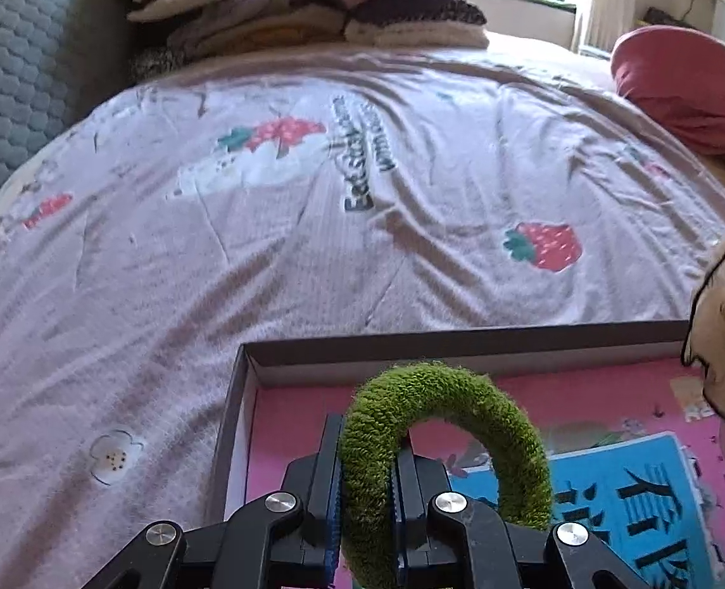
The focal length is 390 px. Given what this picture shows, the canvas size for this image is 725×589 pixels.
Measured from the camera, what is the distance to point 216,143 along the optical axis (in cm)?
38.2

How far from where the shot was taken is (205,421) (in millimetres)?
173

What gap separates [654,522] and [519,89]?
1.951 ft

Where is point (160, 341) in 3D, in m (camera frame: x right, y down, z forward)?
(-0.116, 0.025, 0.202)

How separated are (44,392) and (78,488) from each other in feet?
0.252

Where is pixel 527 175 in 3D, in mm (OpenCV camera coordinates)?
(155, -115, 336)

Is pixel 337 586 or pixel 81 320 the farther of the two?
pixel 81 320

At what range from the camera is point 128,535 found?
0.128 meters

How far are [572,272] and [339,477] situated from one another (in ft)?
0.778

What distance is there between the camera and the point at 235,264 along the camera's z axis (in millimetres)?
248

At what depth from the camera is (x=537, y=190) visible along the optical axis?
0.320 meters

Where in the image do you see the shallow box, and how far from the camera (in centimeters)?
(503,351), 18.5 centimeters

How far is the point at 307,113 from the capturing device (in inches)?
16.85

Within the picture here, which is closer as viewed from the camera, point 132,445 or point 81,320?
point 132,445

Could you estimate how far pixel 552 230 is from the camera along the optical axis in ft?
0.929

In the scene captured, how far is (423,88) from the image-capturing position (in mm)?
496

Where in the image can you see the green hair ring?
(510, 449)

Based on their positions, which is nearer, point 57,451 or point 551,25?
point 57,451

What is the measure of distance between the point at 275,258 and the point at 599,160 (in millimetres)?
370
